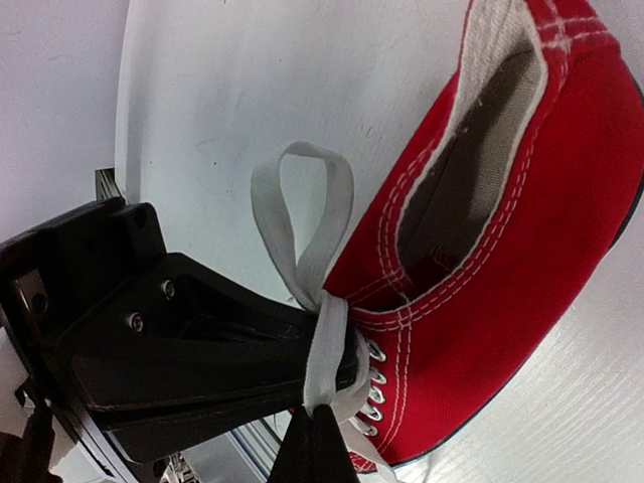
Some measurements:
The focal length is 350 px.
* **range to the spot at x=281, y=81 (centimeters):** 19.1
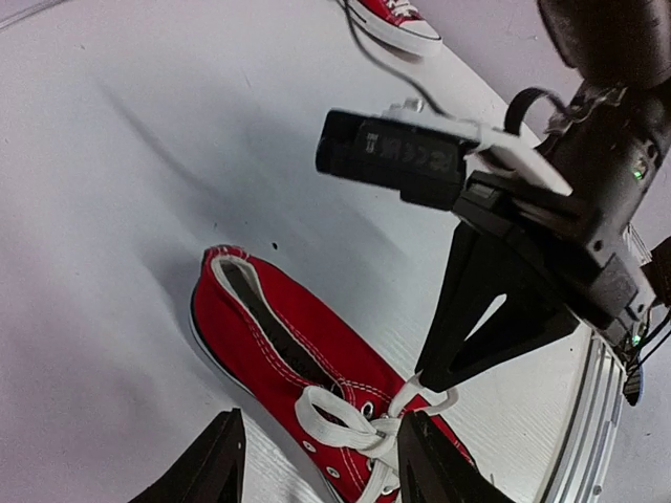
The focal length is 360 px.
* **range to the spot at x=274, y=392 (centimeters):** 15.3
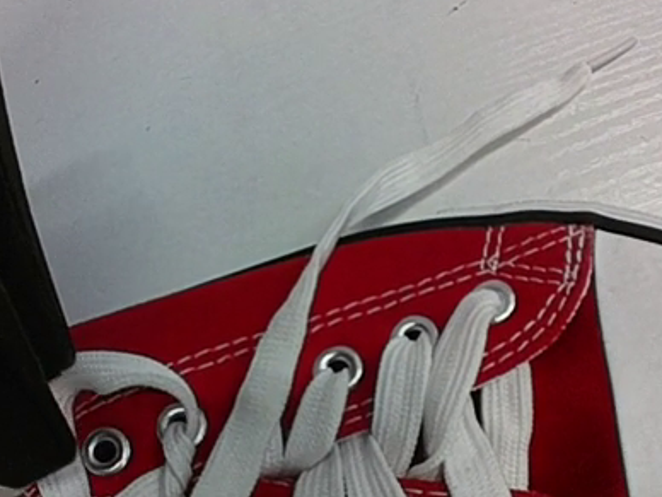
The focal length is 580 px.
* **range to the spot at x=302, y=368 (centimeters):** 11.1
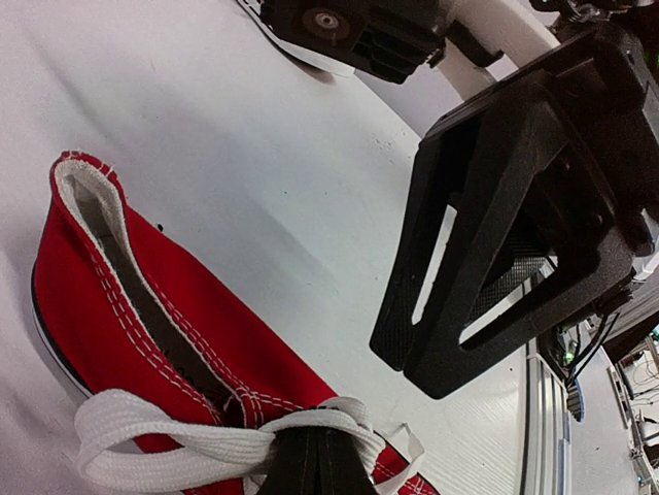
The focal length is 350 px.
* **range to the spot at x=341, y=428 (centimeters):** 7.9
